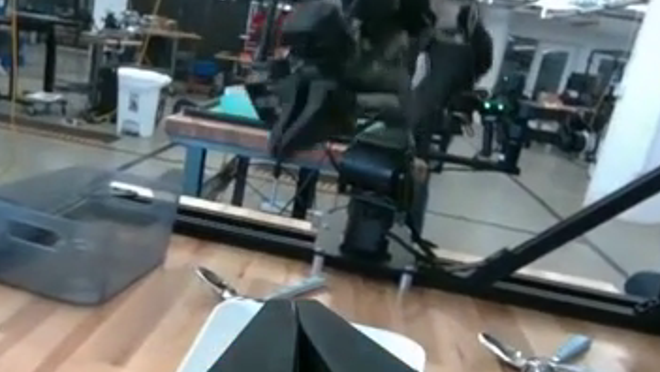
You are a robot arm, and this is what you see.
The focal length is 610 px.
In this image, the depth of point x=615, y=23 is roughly four hundred sixty-three centimetres.
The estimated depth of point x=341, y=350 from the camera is eight centimetres.
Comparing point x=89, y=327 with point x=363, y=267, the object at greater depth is point x=363, y=267.
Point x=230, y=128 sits one hundred seventy-nine centimetres from the camera.
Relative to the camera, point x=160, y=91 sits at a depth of four hundred fifty-seven centimetres.
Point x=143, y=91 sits four hundred fifty-five centimetres from the camera.
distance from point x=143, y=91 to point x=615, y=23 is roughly three hundred forty-one centimetres
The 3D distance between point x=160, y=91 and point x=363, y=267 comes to four hundred twelve centimetres.
